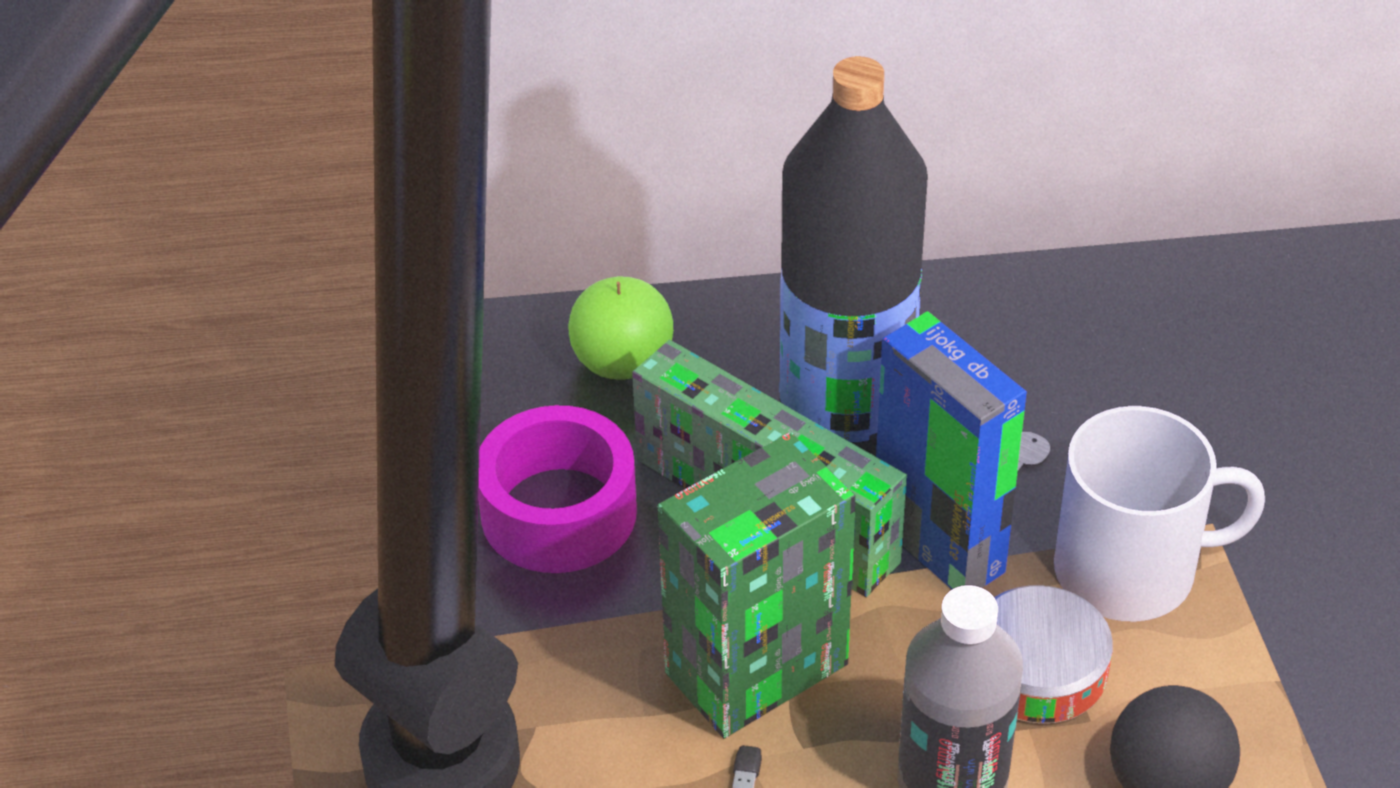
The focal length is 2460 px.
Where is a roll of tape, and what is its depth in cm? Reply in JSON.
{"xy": [565, 527], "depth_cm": 154.1}
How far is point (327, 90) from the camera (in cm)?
288.5
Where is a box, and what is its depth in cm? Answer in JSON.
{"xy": [756, 583], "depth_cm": 139.4}
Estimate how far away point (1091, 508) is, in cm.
148.1
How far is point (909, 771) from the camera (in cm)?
142.5
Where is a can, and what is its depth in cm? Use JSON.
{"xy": [1056, 651], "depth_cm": 147.9}
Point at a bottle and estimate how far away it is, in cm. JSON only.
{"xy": [960, 698], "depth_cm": 135.3}
